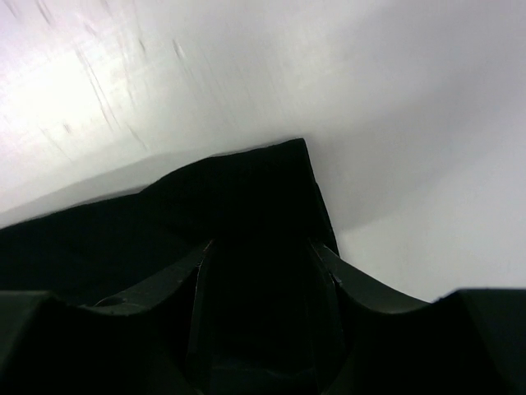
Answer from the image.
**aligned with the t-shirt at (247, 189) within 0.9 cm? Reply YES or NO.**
NO.

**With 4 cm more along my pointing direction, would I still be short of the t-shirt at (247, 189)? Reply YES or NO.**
NO.

